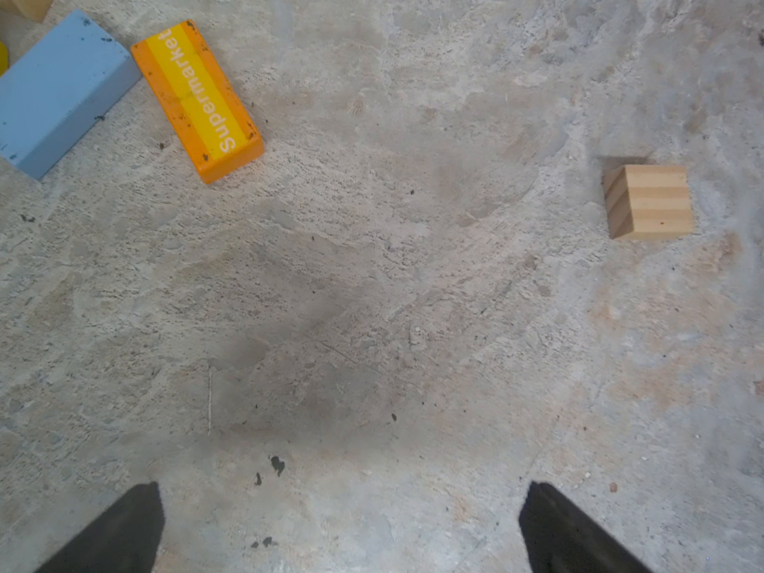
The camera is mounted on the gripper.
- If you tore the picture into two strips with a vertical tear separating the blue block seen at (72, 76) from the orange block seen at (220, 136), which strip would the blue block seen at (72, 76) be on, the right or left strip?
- left
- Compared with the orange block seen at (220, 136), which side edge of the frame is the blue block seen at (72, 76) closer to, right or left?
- left
